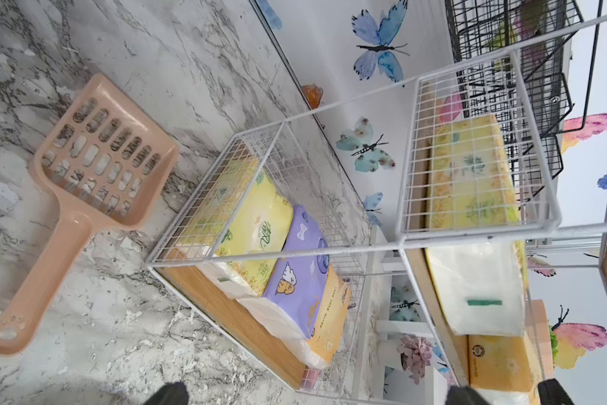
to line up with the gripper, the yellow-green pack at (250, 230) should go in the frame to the right.
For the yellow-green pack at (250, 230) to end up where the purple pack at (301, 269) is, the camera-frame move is 0.051 m to the right, 0.046 m down and 0.048 m forward.
